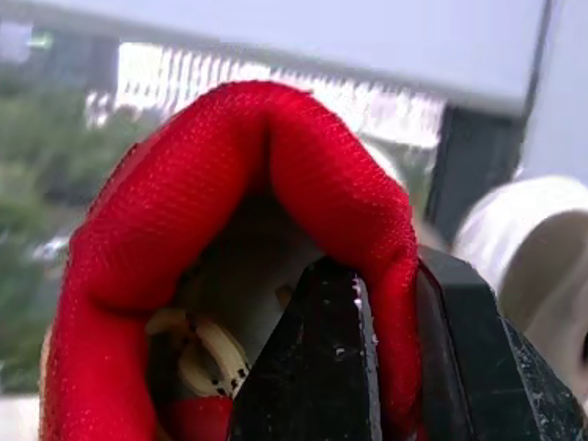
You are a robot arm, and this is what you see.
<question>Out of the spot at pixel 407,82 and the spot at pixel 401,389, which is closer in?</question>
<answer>spot at pixel 401,389</answer>
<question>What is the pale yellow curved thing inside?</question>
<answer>The red fabric-rimmed opening</answer>
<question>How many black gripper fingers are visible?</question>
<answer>Two</answer>
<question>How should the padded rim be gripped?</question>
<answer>Pinch its soft edge gently so the opening keeps its shape.</answer>
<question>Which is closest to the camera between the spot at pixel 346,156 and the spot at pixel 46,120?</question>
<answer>spot at pixel 346,156</answer>
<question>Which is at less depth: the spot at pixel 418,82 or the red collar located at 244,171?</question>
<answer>red collar located at 244,171</answer>
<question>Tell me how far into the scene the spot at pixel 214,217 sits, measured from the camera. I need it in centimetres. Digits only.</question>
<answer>7.9</answer>
